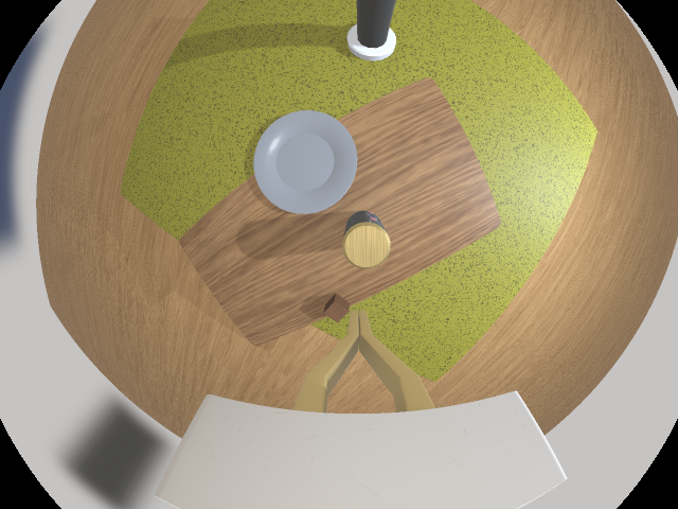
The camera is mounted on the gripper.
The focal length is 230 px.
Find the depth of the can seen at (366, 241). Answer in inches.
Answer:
The z-distance from the camera to the can seen at (366, 241) is 12.1 in.
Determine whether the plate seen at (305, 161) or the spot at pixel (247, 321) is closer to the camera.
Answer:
Between the plate seen at (305, 161) and the spot at pixel (247, 321), the one more in the foreground is the plate seen at (305, 161).
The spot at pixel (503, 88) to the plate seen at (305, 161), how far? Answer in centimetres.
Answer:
The real-world distance between the spot at pixel (503, 88) and the plate seen at (305, 161) is approximately 44.0 cm.
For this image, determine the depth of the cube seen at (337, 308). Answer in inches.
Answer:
Relative to the camera, the cube seen at (337, 308) sits at a depth of 17.4 in.
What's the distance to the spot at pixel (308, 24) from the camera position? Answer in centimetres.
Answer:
The spot at pixel (308, 24) has a depth from the camera of 30.2 cm.
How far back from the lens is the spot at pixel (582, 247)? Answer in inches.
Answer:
The depth of the spot at pixel (582, 247) is 40.9 in.
